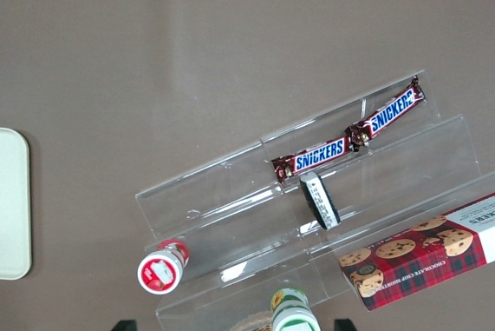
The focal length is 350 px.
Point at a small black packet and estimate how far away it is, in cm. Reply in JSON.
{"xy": [318, 201], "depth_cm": 46.3}
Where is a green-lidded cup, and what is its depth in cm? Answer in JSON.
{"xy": [292, 327], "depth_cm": 34.2}
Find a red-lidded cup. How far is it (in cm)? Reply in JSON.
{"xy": [159, 270], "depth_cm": 40.8}
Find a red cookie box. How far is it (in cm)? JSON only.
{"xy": [442, 250], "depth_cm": 36.9}
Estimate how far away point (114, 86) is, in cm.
55.1
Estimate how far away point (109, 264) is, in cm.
59.1
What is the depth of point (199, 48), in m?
0.547
